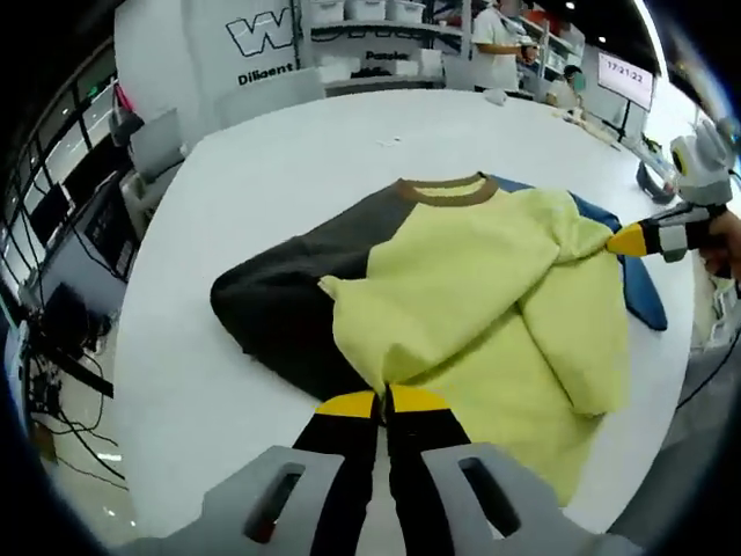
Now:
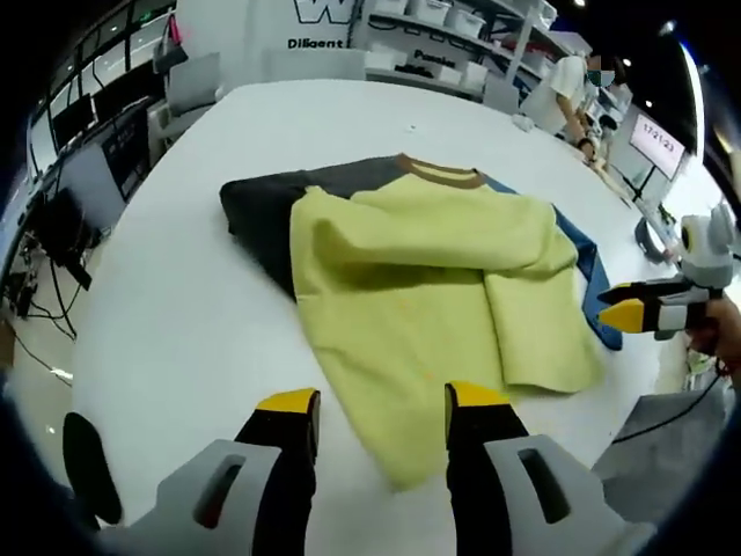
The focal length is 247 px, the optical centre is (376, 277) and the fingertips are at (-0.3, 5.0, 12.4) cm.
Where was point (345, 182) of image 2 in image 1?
[354, 241]
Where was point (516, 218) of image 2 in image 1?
[540, 219]
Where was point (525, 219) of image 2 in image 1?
[547, 217]
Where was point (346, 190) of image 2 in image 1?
[360, 252]
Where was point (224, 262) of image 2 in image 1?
[245, 383]
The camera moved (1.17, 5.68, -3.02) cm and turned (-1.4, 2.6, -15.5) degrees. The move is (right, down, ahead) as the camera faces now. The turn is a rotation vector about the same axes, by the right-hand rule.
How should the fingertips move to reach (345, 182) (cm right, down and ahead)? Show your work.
Same point in image 1: (354, 241)
Lens distortion: too large to triangulate
Depth ≈ 25.8 cm
Right of the camera ≈ -3.4 cm
Down from the camera ≈ -10.6 cm
From the fingertips = (right, down, depth) − fingertips = (-3.4, -10.6, 25.8) − (-0.3, 5.0, 12.4) = (-3.1, -15.6, 13.4) cm
Would the fingertips close on that exact spot? no
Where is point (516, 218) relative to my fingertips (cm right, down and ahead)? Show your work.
Same point in image 1: (540, 219)
Lens distortion: too large to triangulate
Depth ≈ 25.3 cm
Right of the camera ≈ 16.8 cm
Down from the camera ≈ -7.1 cm
From the fingertips = (right, down, depth) − fingertips = (16.8, -7.1, 25.3) − (-0.3, 5.0, 12.4) = (17.1, -12.1, 12.9) cm
Would the fingertips close on that exact spot? no
